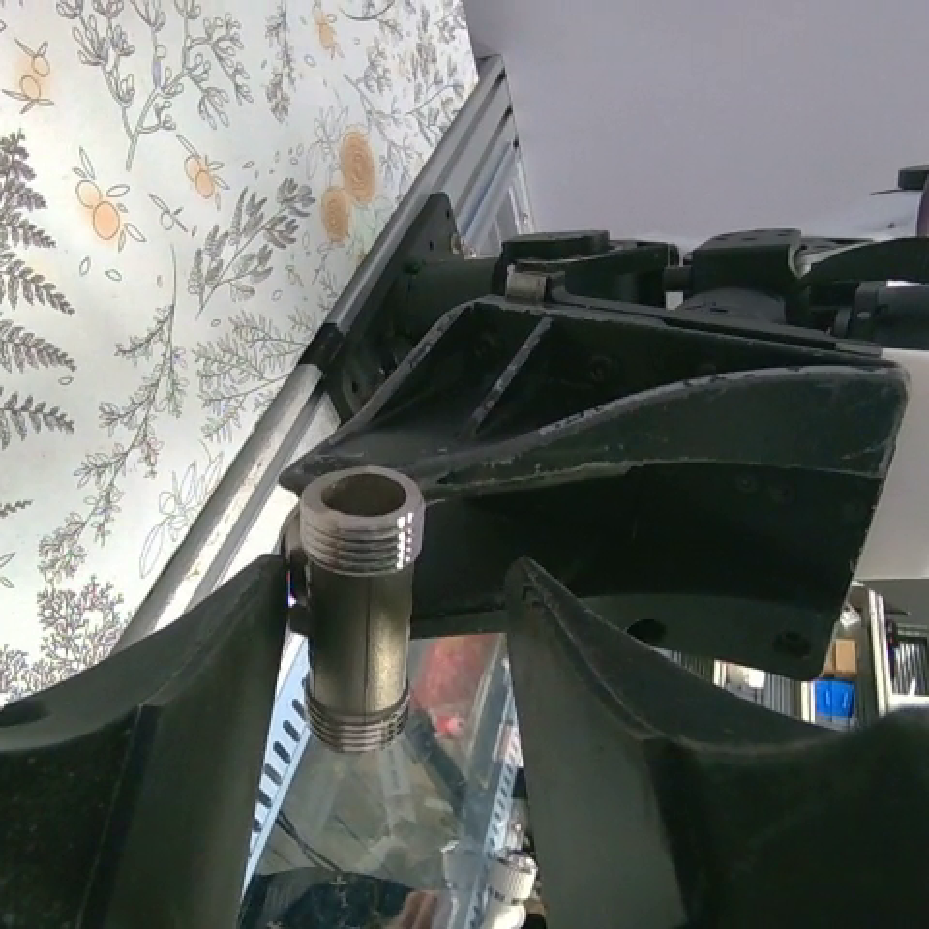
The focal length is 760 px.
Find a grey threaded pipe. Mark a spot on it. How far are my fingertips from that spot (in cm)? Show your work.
Where the fingertips would meet: pixel (391, 568), depth ≈ 14.9 cm
Grey threaded pipe: pixel (360, 513), depth ≈ 12.9 cm
Forward = object depth - fingertip depth = 12.9 - 14.9 = -2.0 cm
Right of the fingertips ≈ -0.5 cm
Down from the fingertips ≈ -1.2 cm
Total distance = √(forward² + right² + down²) = √((-2.0)² + (-0.5)² + (-1.2)²) = 2.4 cm
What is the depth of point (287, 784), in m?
0.358
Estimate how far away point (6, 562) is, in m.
0.221
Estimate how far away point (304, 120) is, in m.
0.361
